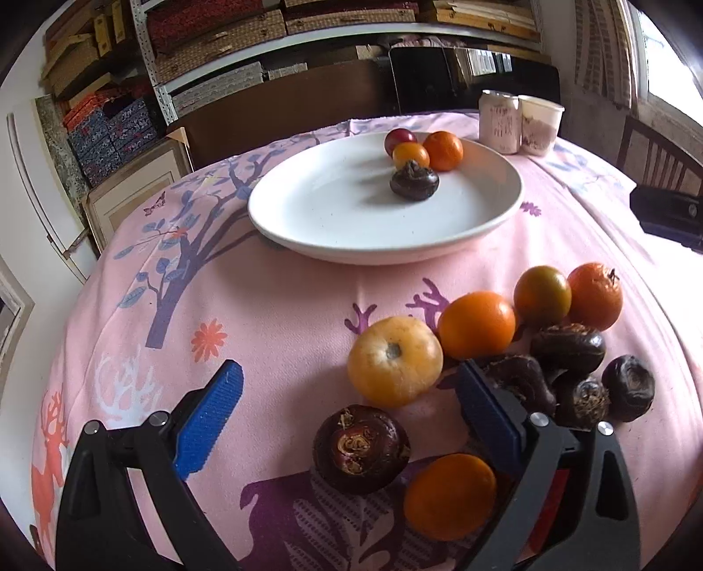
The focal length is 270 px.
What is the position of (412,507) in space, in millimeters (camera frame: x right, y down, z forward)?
(23, 78, 71)

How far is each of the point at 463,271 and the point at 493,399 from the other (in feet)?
0.373

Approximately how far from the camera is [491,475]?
74mm

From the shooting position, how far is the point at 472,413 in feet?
0.282

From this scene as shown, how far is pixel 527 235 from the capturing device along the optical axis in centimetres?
18.8

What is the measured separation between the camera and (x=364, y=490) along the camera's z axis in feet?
0.284

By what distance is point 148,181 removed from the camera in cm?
84.0

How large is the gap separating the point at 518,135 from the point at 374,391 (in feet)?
1.283

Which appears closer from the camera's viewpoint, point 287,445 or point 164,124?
point 287,445

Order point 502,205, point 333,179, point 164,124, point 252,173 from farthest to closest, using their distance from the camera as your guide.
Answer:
point 164,124, point 252,173, point 333,179, point 502,205

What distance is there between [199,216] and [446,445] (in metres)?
0.364

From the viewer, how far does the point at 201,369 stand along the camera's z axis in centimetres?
15.5

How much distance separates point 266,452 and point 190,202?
379 mm

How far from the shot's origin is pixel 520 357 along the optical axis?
0.102 m

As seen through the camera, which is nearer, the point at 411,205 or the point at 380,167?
the point at 411,205

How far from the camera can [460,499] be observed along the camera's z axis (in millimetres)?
67

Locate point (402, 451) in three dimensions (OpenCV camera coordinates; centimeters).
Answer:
(2.2, 6.6, 9.4)
